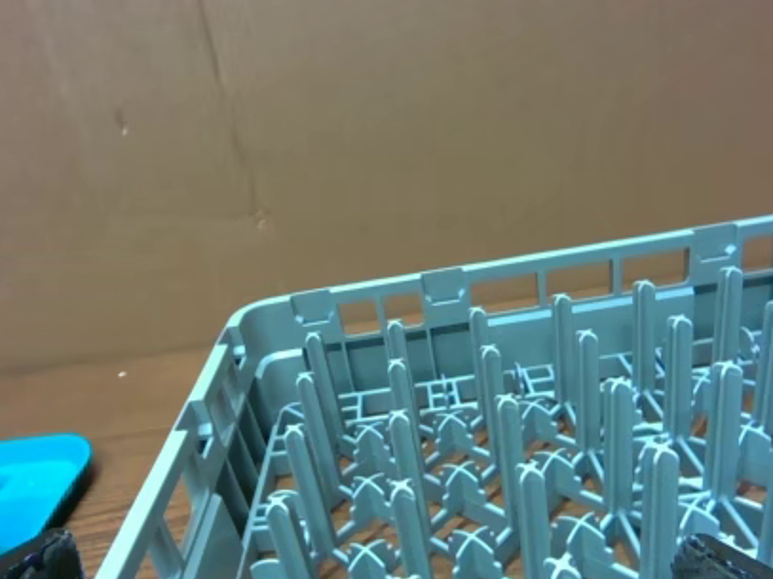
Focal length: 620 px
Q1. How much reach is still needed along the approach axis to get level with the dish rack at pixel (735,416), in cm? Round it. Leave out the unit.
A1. 20

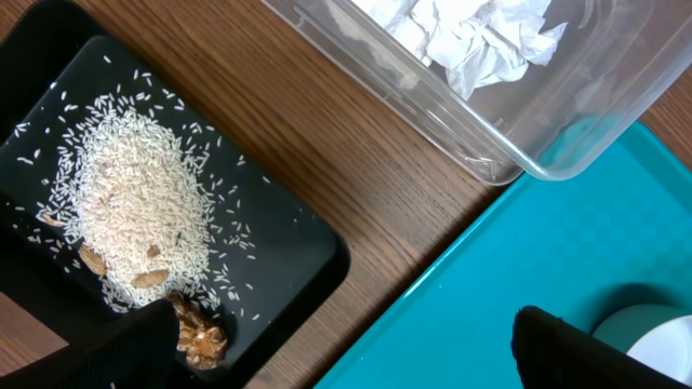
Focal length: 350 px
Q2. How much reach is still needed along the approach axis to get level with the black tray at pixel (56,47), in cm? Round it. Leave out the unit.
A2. 20

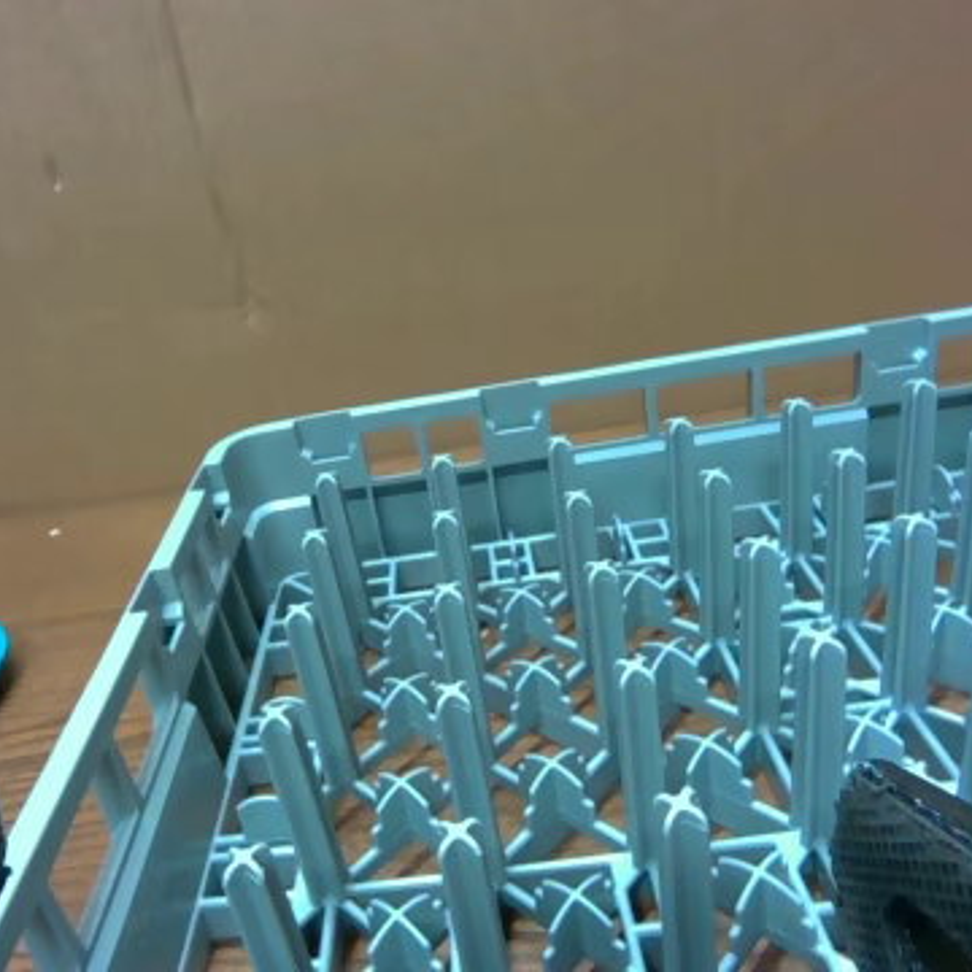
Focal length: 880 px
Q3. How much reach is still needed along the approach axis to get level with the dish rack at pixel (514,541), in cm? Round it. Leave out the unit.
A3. 34

